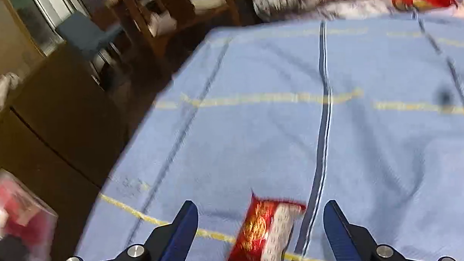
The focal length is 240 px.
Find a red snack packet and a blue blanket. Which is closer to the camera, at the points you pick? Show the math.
Red snack packet: pixel (266, 238), depth ≈ 15.2 cm
Blue blanket: pixel (375, 152), depth ≈ 17.8 cm
Compare the depths: 15.2 < 17.8
Closer: red snack packet
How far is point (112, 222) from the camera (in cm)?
22.6
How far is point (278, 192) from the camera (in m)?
0.191
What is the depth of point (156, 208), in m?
0.220
